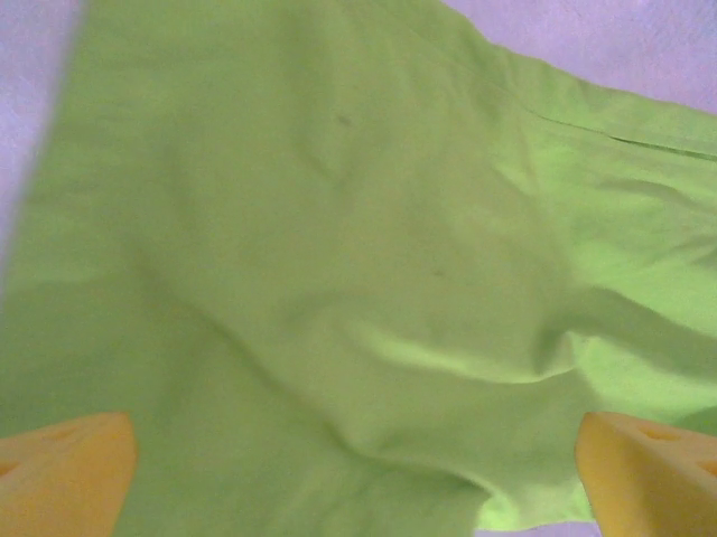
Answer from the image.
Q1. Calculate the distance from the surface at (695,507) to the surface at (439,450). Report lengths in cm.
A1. 19.9 centimetres

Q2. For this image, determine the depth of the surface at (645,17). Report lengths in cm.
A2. 39.4 centimetres

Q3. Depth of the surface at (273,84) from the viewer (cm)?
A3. 20.1 centimetres

